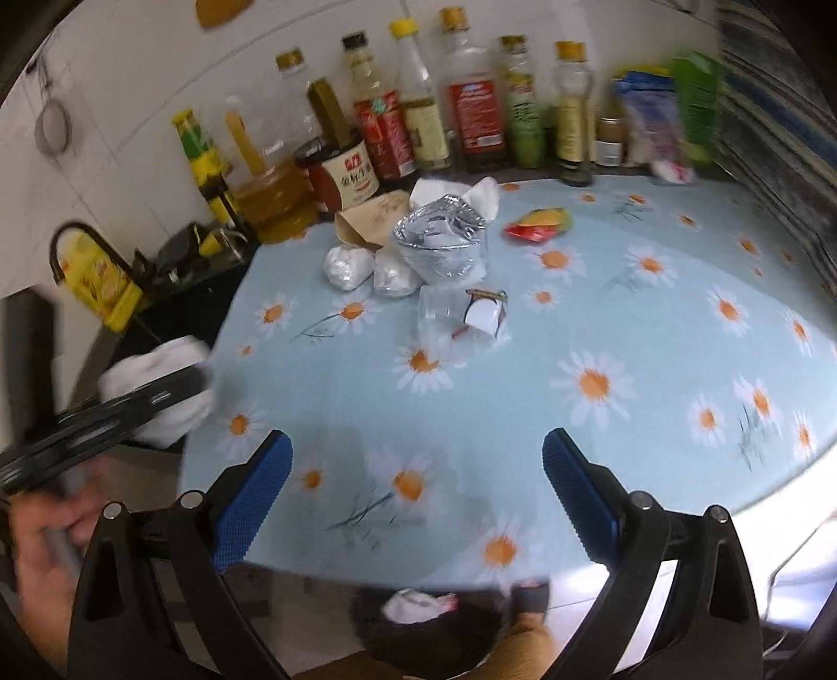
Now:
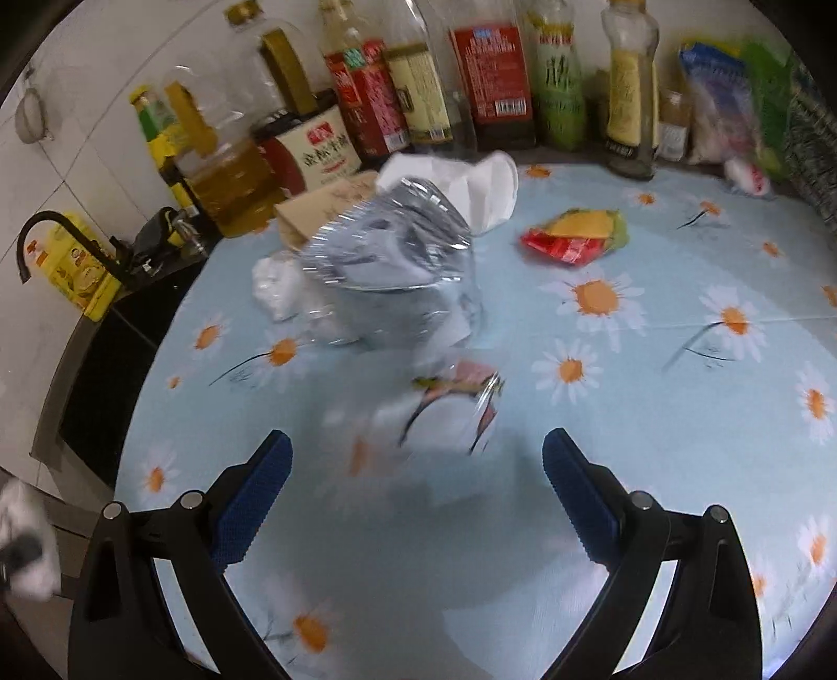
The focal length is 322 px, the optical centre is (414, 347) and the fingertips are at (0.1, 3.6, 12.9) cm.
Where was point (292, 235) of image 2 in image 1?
[347, 234]
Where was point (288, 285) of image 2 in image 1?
[356, 264]
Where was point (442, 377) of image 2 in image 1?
[478, 289]
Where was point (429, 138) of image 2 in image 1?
[432, 166]
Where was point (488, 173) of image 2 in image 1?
[482, 190]
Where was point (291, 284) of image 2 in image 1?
[359, 263]
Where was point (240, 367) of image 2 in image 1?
[315, 326]
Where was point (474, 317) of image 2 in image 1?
[487, 268]
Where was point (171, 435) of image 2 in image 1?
[251, 388]
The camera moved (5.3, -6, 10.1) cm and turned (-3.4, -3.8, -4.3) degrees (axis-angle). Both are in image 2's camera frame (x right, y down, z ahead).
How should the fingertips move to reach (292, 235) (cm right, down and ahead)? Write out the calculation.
Same point in image 1: (347, 234)
Lens distortion: too large to triangulate
Depth ≈ 22.5 cm
Right of the camera ≈ -9.5 cm
Down from the camera ≈ -8.6 cm
From the fingertips = (right, down, depth) − fingertips = (-9.5, -8.6, 22.5) − (0.1, 3.6, 12.9) = (-9.6, -12.2, 9.6) cm
Would the fingertips close on that exact spot? no
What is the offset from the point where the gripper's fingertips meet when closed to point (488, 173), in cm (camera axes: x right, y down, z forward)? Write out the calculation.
Same point in image 1: (482, 190)
Lens distortion: too large to triangulate
Depth ≈ 17.6 cm
Right of the camera ≈ 4.6 cm
Down from the camera ≈ -10.8 cm
From the fingertips = (right, down, depth) − fingertips = (4.6, -10.8, 17.6) − (0.1, 3.6, 12.9) = (4.5, -14.4, 4.7) cm
Would the fingertips close on that exact spot? no
